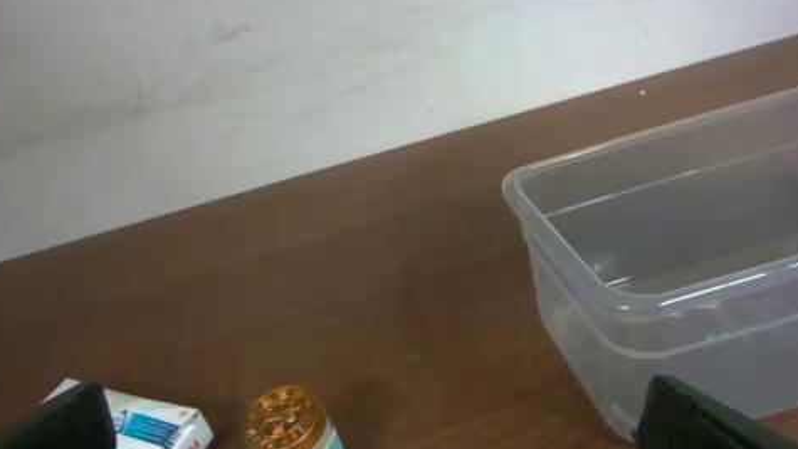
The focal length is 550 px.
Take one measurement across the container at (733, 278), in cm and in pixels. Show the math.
True size ≈ 15.9 cm
Opposite edges: (706, 114), (790, 405)
Size in pixels = sqrt((790 - 706)^2 + (405 - 114)^2) = 303 px
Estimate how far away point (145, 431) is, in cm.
30.2
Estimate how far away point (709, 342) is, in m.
0.218
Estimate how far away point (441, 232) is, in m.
0.461
